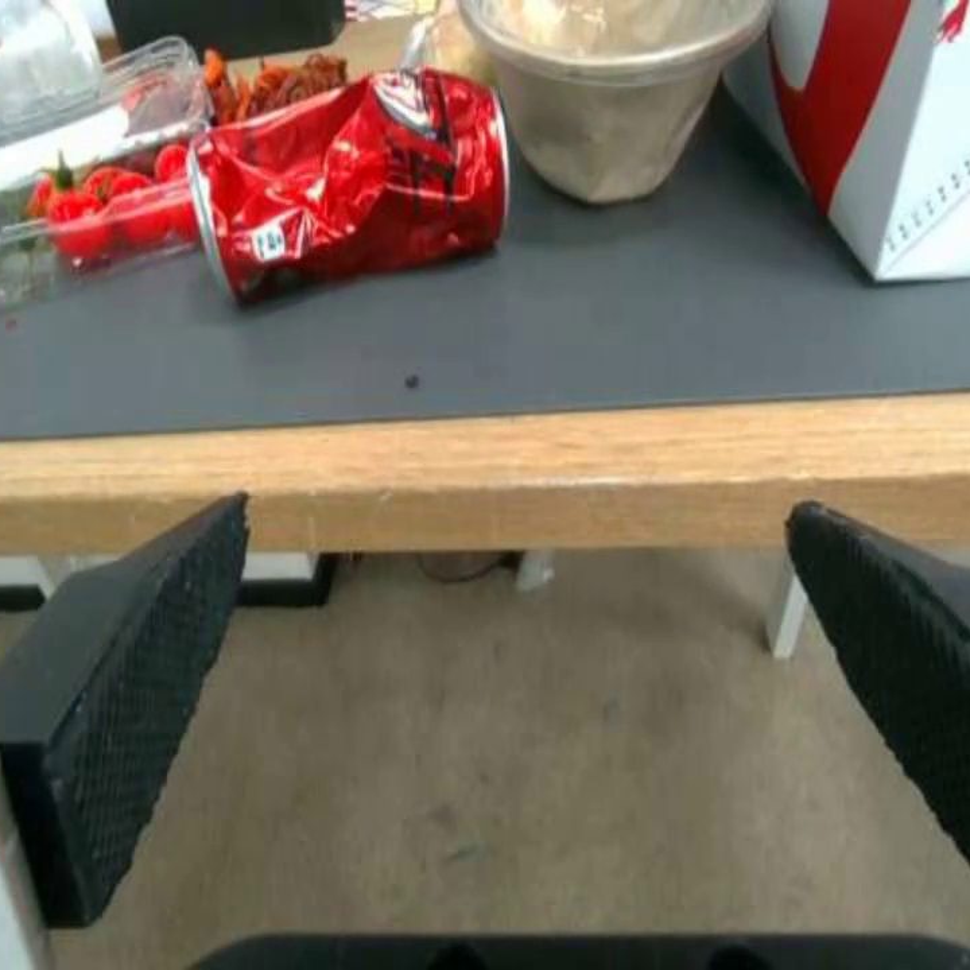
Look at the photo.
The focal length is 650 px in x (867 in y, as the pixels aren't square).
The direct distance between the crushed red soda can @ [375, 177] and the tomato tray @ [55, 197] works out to 7.4 inches.
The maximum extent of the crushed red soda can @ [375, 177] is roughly 5.3 inches.
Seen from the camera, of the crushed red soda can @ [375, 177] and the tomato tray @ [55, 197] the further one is the tomato tray.
